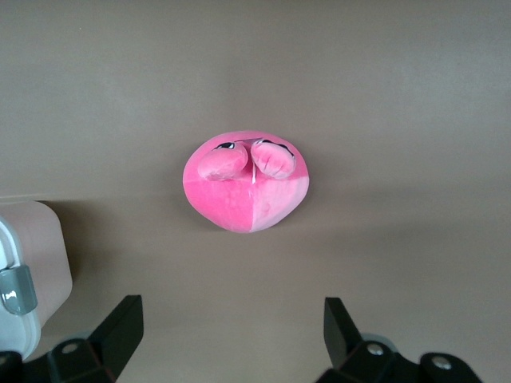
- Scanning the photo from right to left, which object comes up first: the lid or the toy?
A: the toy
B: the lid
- A: the toy
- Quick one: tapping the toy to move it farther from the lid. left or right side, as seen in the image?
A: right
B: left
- B: left
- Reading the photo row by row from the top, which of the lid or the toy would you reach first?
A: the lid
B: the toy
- B: the toy
